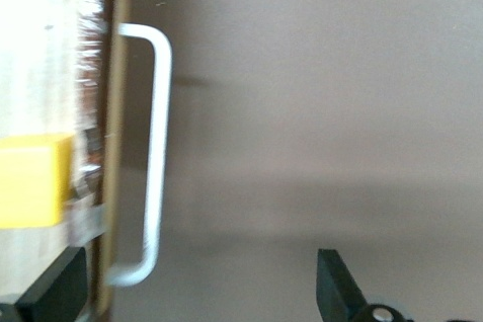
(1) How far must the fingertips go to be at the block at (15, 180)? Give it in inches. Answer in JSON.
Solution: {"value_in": 5.1}
